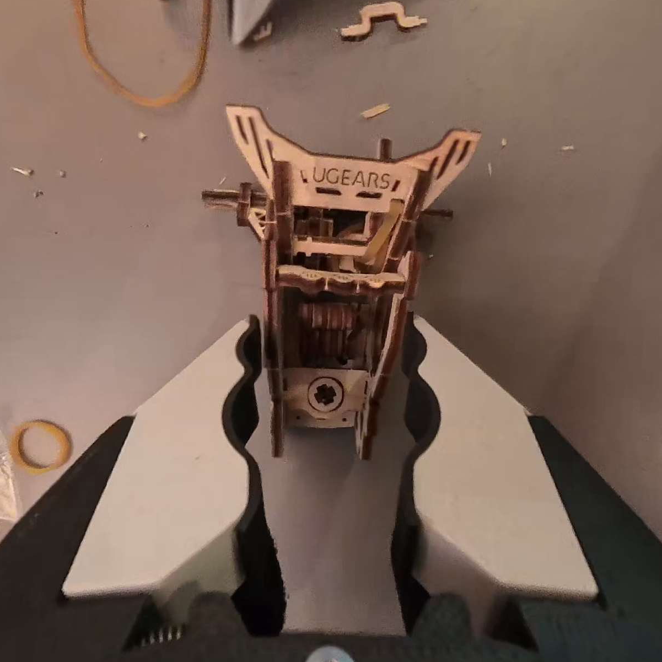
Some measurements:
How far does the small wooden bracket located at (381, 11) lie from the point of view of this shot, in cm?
17.7 centimetres from the camera.

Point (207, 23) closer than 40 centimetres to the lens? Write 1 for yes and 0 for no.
1

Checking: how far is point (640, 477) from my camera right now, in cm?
Around 18.3 centimetres.

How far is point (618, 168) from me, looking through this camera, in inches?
About 7.3 inches from the camera.

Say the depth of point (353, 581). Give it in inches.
I'd say 6.8 inches.

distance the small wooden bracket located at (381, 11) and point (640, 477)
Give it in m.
About 0.213 metres, straight-line.

